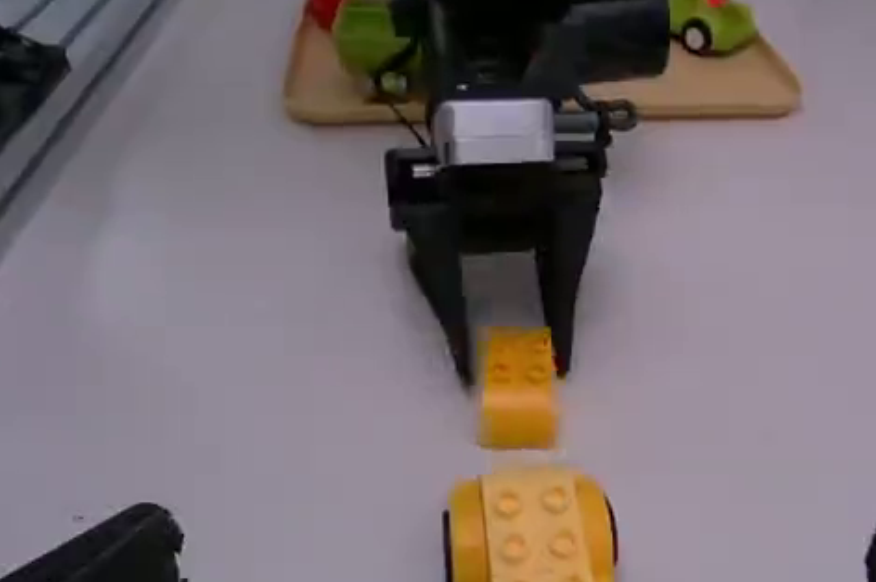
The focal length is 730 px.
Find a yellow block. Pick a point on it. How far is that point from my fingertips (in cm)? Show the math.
Where the fingertips would meet: at (529, 542), depth ≈ 9.5 cm
Yellow block: at (518, 414), depth ≈ 30.1 cm
Forward = object depth - fingertip depth = 30.1 - 9.5 = 20.6 cm
Right of the fingertips ≈ -0.3 cm
Down from the fingertips ≈ 2.2 cm
Distance = √(forward² + right² + down²) = √(20.6² + (-0.3)² + 2.2²) = 20.7 cm
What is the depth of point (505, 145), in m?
0.258
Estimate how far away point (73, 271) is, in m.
0.371
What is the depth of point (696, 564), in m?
0.272
